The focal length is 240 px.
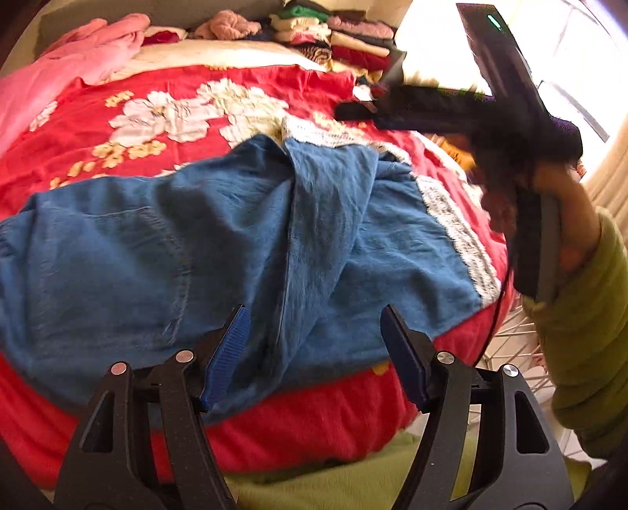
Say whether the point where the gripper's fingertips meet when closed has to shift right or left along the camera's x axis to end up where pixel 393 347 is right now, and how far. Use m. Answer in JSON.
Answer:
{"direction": "right", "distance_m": 0.034}

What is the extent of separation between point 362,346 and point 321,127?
0.33 m

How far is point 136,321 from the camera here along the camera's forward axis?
0.10 metres

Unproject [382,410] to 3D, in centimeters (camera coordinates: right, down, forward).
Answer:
(5.2, 12.1, 14.9)

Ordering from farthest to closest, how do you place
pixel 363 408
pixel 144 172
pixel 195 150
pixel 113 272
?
pixel 195 150
pixel 144 172
pixel 363 408
pixel 113 272

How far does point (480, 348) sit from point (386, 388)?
0.568 feet

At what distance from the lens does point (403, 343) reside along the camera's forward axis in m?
0.09

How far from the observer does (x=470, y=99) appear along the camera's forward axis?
0.292ft

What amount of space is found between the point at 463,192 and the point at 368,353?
369 millimetres

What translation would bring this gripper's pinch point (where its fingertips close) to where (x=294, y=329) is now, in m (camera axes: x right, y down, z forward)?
(-0.012, 0.015, 0.016)

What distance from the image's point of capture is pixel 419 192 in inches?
11.63

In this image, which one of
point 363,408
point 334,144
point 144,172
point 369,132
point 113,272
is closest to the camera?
point 113,272

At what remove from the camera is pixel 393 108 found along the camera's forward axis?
11.4 cm

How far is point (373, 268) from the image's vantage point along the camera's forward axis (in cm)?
19.1

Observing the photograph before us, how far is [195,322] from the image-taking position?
0.407 feet

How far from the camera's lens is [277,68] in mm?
415

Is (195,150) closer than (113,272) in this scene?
No

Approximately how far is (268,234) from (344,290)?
6.7 centimetres

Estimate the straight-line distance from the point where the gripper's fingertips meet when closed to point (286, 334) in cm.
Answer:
2.6

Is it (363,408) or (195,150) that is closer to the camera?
(363,408)

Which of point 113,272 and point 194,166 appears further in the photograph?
point 194,166

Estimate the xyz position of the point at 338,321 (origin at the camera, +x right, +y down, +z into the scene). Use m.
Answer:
(0.017, 0.048, 0.159)

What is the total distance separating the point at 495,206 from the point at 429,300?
10.0 cm

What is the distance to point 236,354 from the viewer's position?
3.69 inches

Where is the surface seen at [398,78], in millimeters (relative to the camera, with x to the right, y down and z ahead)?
(672, -1368, 1485)

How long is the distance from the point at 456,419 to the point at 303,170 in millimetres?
198

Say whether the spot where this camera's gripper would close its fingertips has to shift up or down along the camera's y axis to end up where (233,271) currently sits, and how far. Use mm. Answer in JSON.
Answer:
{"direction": "up", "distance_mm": 22}
